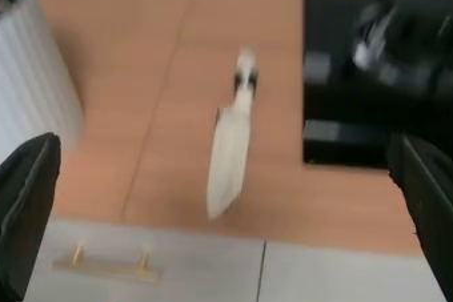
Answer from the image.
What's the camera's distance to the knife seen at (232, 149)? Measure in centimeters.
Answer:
Around 47.2 centimeters
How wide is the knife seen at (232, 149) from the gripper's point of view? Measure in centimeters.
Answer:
Around 3.8 centimeters
